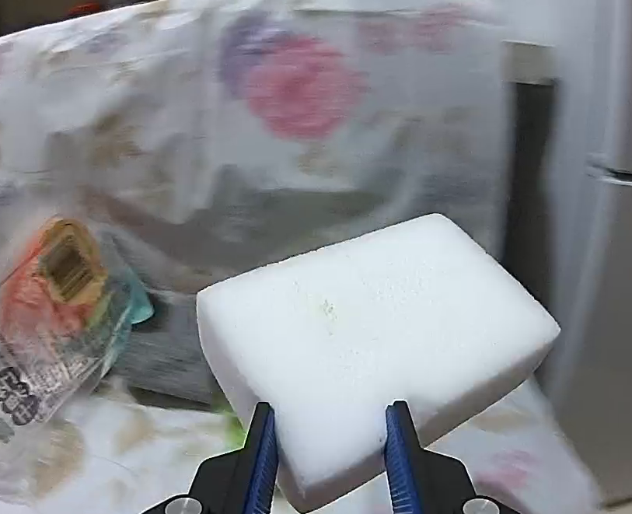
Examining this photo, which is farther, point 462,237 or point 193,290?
point 193,290

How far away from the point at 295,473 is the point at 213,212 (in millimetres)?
399

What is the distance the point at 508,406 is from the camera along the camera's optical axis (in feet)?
1.097

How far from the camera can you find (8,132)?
0.444 meters

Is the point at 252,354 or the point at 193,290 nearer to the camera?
the point at 252,354

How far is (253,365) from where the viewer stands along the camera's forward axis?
0.125m

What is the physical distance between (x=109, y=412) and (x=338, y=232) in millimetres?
278

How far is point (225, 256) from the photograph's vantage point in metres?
0.504

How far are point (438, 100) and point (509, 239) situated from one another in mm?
322

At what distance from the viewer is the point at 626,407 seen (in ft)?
1.860

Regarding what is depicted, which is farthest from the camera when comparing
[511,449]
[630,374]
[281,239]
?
[630,374]

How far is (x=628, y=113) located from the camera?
40.2 cm

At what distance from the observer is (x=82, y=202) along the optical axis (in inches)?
18.44

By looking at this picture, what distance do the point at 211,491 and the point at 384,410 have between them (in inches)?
2.01

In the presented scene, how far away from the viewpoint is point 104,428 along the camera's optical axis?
12.78 inches

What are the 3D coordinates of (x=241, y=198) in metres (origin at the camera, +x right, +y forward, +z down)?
(-0.075, 0.476, -0.059)

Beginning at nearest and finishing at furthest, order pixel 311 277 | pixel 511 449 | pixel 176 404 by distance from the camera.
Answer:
pixel 311 277
pixel 511 449
pixel 176 404

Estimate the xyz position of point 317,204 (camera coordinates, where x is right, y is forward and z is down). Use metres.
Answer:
(0.001, 0.476, -0.053)

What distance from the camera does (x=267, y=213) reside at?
48.2 centimetres

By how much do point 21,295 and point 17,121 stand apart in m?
0.235

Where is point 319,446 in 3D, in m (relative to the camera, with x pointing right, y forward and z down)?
(0.001, 0.109, 0.045)

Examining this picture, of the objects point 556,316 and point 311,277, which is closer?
point 311,277

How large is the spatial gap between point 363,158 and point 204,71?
7.23 inches
